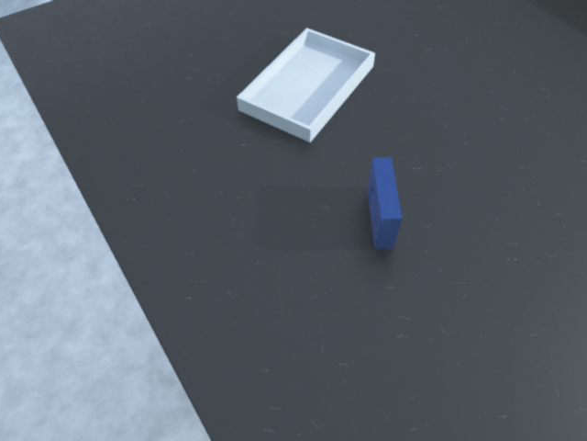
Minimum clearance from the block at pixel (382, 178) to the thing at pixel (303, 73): 11 centimeters
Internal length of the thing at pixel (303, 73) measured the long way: 18 centimeters
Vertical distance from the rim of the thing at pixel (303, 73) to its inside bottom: 2 centimeters
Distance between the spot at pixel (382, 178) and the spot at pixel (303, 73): 27 centimeters
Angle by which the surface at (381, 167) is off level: 0 degrees
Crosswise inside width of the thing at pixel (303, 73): 11 centimeters
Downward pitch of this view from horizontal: 55 degrees
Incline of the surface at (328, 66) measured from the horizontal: 0 degrees
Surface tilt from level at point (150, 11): 0 degrees
